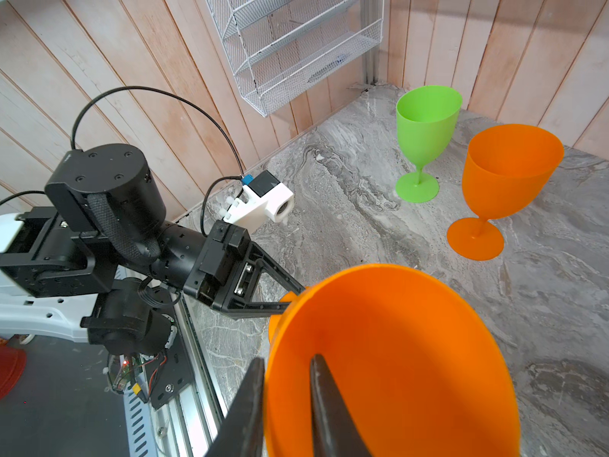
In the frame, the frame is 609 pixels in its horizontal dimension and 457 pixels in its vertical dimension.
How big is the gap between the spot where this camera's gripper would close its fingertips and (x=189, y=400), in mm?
376

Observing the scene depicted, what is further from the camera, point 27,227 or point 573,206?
point 573,206

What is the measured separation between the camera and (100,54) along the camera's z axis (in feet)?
1.367

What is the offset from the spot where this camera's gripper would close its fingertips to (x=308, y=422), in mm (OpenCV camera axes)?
(9, 19, 3)

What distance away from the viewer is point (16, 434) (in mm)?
398

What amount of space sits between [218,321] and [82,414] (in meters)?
0.252

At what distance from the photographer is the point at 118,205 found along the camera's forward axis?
18.7cm

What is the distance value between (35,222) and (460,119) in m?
0.728

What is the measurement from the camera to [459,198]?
473 mm

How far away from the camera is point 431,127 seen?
35.9 cm

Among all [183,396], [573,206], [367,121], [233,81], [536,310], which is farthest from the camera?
[367,121]

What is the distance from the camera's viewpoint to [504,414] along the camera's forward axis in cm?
8.8

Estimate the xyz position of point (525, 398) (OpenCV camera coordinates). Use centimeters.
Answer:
(24.9, 17.9, 31.2)

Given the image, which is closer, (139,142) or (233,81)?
(139,142)

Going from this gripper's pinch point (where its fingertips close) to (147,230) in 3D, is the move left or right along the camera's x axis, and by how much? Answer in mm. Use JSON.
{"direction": "left", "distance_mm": 131}

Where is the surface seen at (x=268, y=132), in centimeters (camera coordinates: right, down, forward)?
(-10.5, -25.0, 70.1)

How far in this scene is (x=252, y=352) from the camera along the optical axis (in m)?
0.399

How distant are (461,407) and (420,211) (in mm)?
414

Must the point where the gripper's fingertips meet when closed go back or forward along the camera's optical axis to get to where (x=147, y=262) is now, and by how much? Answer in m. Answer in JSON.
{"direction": "forward", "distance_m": 0.132}

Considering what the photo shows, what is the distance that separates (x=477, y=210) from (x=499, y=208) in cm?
2.5

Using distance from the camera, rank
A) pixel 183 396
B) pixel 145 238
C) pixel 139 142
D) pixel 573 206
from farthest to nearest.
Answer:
pixel 139 142, pixel 573 206, pixel 183 396, pixel 145 238

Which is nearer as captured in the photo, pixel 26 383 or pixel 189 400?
pixel 189 400

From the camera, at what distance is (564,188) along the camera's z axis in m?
0.442

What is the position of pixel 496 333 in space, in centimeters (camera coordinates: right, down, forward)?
(24.5, 12.6, 35.0)

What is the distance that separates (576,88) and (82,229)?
0.725 m

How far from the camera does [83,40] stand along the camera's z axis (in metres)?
0.396

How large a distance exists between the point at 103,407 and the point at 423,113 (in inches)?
26.83
